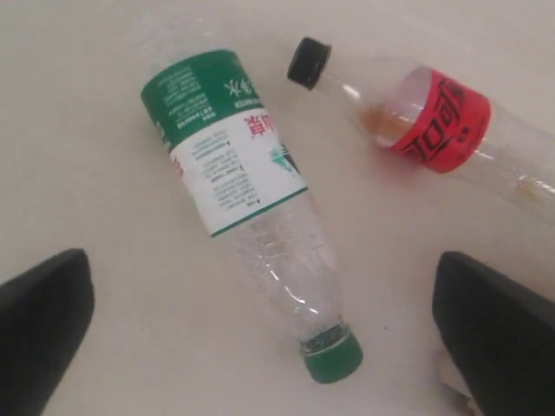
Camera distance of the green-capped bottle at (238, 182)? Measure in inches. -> 8.9 in
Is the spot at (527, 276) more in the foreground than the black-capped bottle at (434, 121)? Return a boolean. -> false
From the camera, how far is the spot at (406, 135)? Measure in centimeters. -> 28.2 cm
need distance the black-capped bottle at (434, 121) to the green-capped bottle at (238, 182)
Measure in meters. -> 0.137 m
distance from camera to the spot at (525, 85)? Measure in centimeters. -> 37.8 cm
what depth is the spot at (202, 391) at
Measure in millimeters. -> 256 mm
